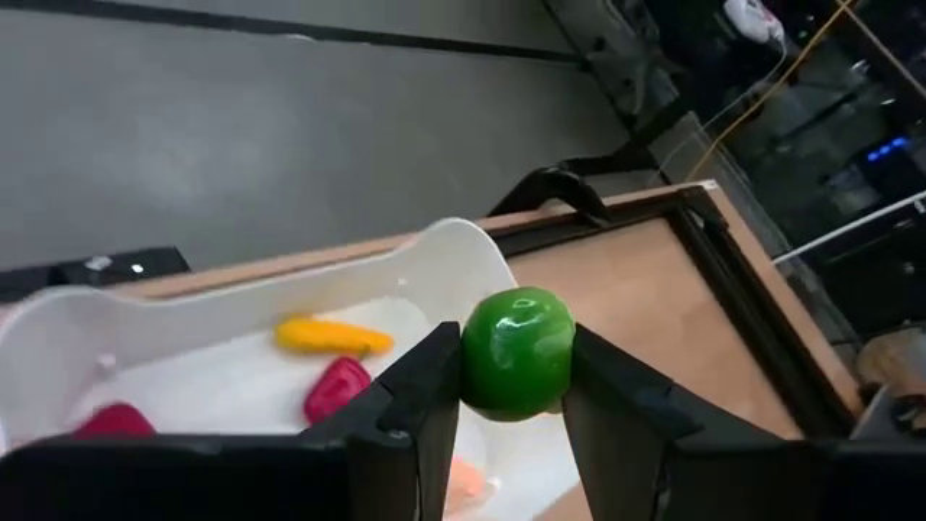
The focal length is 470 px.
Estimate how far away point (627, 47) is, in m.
2.475
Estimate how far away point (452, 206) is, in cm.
144.1
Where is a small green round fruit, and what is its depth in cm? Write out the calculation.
Pixel: (517, 352)
Endpoints: (518, 287), (518, 420)
Size in pixels = 420 - 287 = 133 px
Actual size ≈ 2.8 cm
Depth = focal length · actual size / size in pixels = 470 · 2.8 / 133 = 9.9 cm
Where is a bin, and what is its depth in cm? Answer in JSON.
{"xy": [217, 361], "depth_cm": 22.8}
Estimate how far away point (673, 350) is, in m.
0.414
